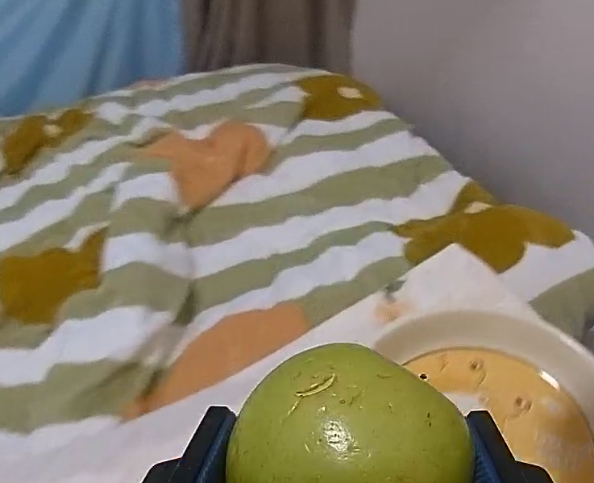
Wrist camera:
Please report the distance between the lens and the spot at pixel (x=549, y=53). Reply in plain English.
The distance between the lens and the spot at pixel (x=549, y=53) is 30 inches.
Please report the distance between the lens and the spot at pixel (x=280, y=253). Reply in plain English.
The distance between the lens and the spot at pixel (x=280, y=253) is 27 inches.
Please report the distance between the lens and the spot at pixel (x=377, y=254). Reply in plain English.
The distance between the lens and the spot at pixel (x=377, y=254) is 24 inches.
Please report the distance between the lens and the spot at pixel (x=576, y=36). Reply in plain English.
The distance between the lens and the spot at pixel (x=576, y=36) is 27 inches.
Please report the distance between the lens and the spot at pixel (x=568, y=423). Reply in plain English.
The distance between the lens and the spot at pixel (x=568, y=423) is 11 inches.
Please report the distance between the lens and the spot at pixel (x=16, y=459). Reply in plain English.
The distance between the lens and the spot at pixel (x=16, y=459) is 17 inches.
